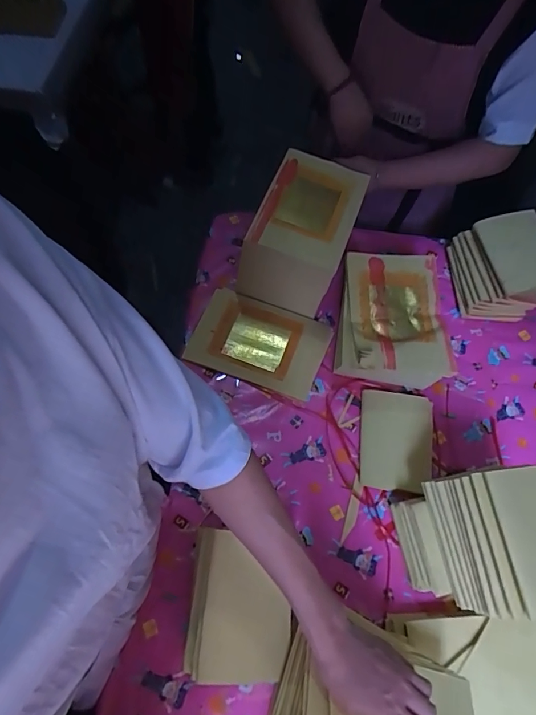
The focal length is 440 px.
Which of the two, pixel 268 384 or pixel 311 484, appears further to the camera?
pixel 268 384

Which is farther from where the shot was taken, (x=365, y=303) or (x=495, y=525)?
(x=365, y=303)

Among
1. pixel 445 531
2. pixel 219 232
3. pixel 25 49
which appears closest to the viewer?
pixel 445 531

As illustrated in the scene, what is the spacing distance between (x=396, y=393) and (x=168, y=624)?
502 millimetres

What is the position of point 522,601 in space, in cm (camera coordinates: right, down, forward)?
(28.9, 27.7, 50.2)

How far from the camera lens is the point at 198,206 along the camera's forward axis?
2.08m

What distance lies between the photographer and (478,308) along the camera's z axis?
825mm

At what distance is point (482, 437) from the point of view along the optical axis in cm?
75.2

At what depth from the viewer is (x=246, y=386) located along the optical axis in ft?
2.56

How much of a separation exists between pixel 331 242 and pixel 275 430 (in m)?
0.33

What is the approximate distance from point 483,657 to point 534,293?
552 millimetres

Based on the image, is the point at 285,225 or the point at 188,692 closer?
the point at 188,692

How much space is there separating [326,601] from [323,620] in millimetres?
16

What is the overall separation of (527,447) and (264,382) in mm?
458

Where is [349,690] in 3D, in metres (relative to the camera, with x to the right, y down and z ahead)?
(0.074, 0.305, 0.404)

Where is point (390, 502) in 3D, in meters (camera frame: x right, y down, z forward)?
(0.194, 0.229, 0.698)

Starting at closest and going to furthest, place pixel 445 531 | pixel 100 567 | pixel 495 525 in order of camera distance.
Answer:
pixel 100 567 → pixel 495 525 → pixel 445 531

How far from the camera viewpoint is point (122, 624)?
495 mm

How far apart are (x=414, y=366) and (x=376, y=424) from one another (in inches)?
4.49

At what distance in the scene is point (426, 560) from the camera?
618 millimetres

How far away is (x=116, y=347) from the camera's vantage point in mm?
295

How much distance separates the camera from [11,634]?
216mm

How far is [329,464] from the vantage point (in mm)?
726
